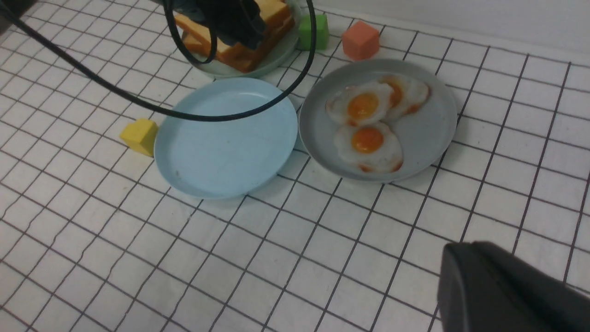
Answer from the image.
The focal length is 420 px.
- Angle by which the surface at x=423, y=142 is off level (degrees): 1
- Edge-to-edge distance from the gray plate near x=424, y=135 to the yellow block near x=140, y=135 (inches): 7
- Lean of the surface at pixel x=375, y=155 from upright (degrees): 89
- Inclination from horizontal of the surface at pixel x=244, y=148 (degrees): 0
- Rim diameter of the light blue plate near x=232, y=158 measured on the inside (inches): 7
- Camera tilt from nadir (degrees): 33
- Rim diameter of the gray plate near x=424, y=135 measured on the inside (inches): 7
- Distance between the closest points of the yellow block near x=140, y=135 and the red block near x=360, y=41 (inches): 11
